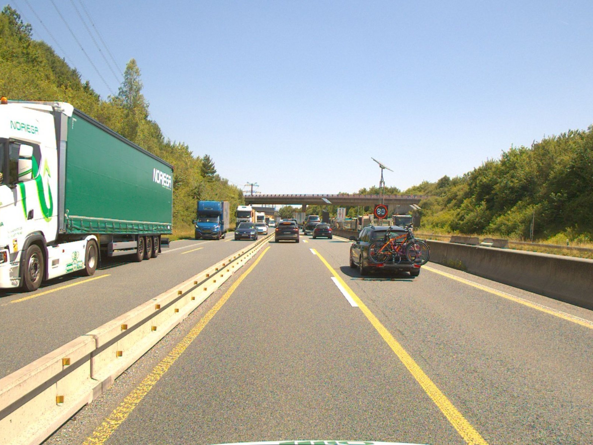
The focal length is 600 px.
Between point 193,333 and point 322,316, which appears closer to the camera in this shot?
point 193,333

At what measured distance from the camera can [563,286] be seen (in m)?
13.3

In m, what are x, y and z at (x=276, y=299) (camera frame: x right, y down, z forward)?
(-0.40, 1.46, 11.95)

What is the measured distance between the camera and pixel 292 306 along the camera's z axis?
1118cm

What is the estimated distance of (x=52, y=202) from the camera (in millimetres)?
13643

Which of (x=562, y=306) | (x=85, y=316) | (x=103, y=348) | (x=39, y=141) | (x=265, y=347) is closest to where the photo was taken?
(x=103, y=348)

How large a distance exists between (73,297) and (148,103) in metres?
68.1

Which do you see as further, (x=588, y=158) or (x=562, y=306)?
(x=588, y=158)

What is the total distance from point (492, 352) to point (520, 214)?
7289cm

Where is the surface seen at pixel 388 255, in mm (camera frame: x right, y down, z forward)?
(2522, 866, 16442)

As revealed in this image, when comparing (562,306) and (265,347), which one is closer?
(265,347)

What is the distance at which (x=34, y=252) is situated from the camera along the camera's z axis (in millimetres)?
13156

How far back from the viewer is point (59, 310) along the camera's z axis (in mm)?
10148

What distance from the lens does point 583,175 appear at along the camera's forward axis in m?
64.2

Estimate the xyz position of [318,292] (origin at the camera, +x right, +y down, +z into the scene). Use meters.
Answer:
(0.47, 1.47, 13.18)

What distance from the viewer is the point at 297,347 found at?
7444 millimetres

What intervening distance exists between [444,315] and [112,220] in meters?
11.3

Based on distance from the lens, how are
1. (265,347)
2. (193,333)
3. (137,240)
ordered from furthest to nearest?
(137,240), (193,333), (265,347)

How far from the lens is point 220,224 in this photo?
50.9m

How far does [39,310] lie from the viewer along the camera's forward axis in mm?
10011

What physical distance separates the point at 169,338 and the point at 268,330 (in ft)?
4.86

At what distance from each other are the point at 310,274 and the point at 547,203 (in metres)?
57.6

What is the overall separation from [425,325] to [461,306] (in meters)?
2.46
